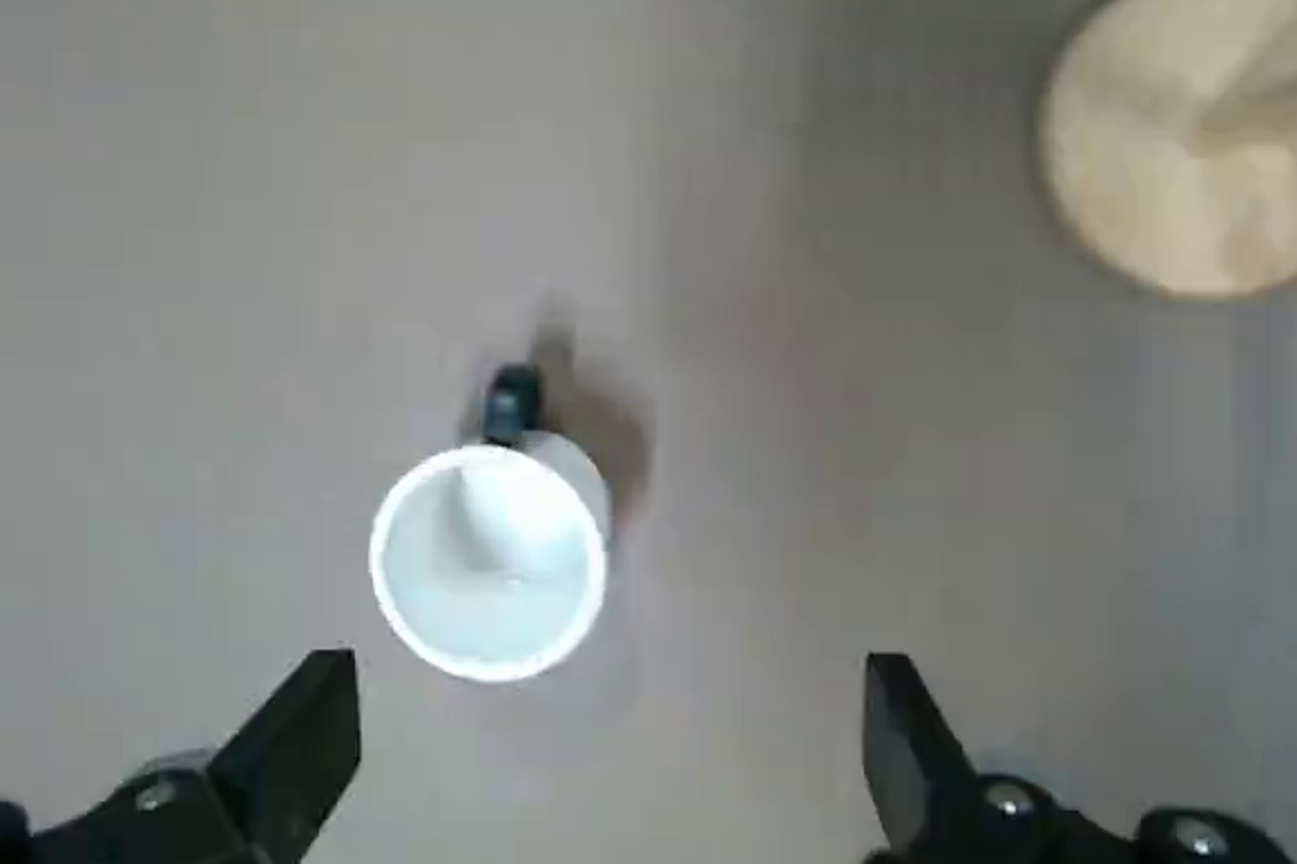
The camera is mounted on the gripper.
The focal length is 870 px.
- How wide is the mug, for grasping purposes in m? Just the number.
= 0.115
- I'd like the distance from the camera to the mug. Answer in m. Just the number.
= 0.434
